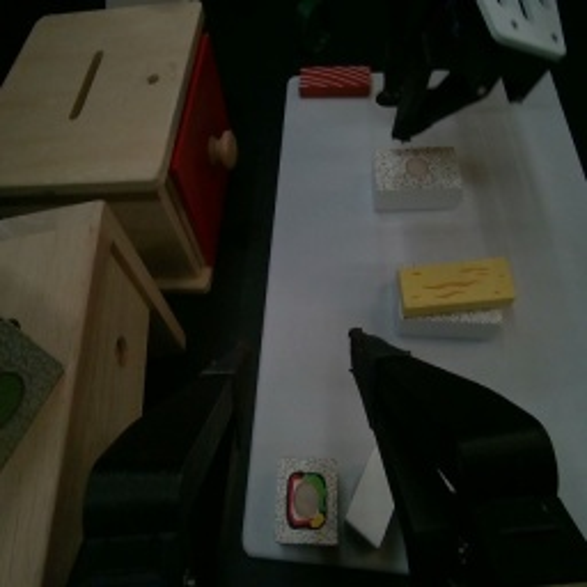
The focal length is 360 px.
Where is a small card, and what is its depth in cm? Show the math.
Position in the image: (306, 512)
Edge pixels: (276, 502), (335, 502)
Size in pixels = 335 - 276 = 59 px
Physical size ~ 3.5 cm
Depth = focal length * physical size / size in pixels = 360 * 3.5 / 59 = 21.4 cm
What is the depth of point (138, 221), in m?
0.258
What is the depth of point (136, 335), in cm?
22.0
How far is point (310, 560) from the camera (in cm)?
21.5
